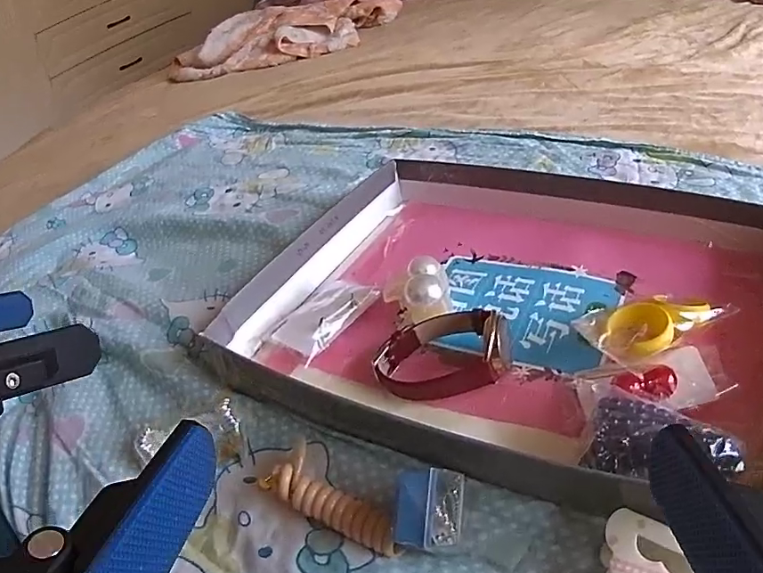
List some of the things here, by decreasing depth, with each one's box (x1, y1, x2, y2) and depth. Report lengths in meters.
clear plastic packet: [269, 280, 381, 363]; 0.316 m
clear plastic packet: [134, 397, 247, 467]; 0.266 m
dark red wristwatch: [372, 309, 512, 401]; 0.264 m
clear plastic packet: [572, 296, 734, 368]; 0.256 m
yellow hair tie: [603, 298, 717, 360]; 0.252 m
clear plastic packet: [576, 343, 736, 418]; 0.243 m
red heart hair clip: [613, 364, 678, 398]; 0.237 m
beige spiral hair tie: [260, 441, 398, 557]; 0.222 m
clear plastic packet: [576, 378, 746, 479]; 0.213 m
clear plastic packet: [394, 467, 465, 552]; 0.195 m

